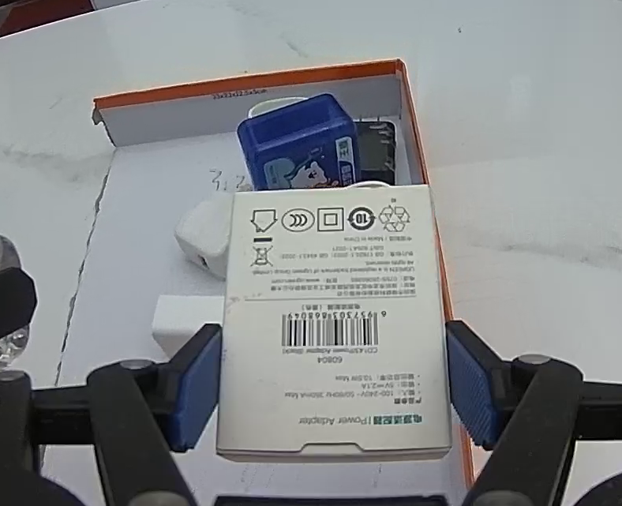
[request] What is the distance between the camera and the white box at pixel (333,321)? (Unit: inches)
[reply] Roughly 5 inches.
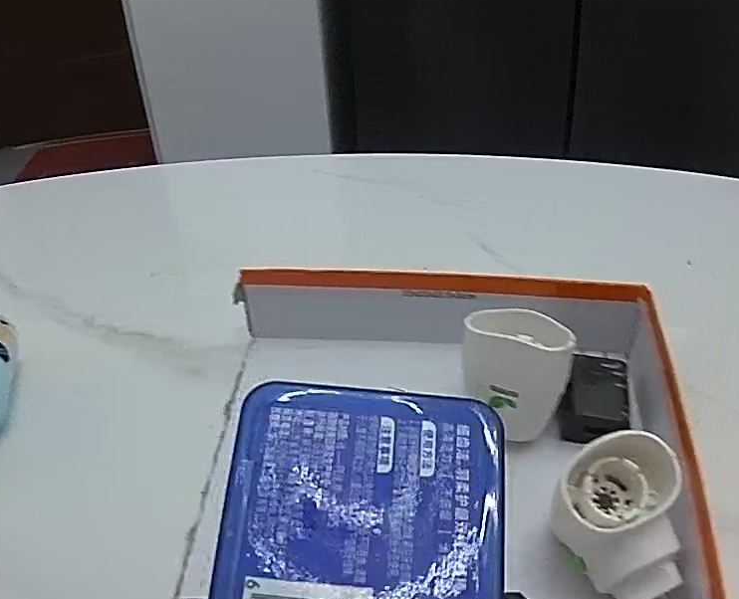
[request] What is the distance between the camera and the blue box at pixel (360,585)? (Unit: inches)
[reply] Roughly 5 inches.
